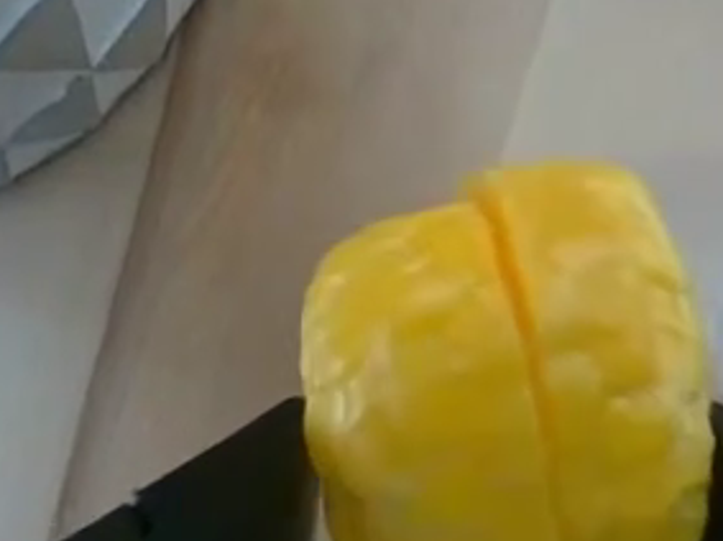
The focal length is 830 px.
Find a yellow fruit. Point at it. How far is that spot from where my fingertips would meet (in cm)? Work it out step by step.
Where the fingertips would meet: pixel (505, 435), depth ≈ 11.0 cm
Yellow fruit: pixel (509, 371), depth ≈ 8.2 cm
Ahead = object depth − fingertip depth = 8.2 − 11.0 = -2.8 cm
Right of the fingertips ≈ -0.2 cm
Down from the fingertips ≈ -1.1 cm
Distance = √(ahead² + right² + down²) = √((-2.8)² + (-0.2)² + (-1.1)²) = 3.0 cm
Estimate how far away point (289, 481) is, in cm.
8.8
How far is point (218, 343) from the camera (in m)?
0.126
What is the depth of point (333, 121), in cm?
12.6
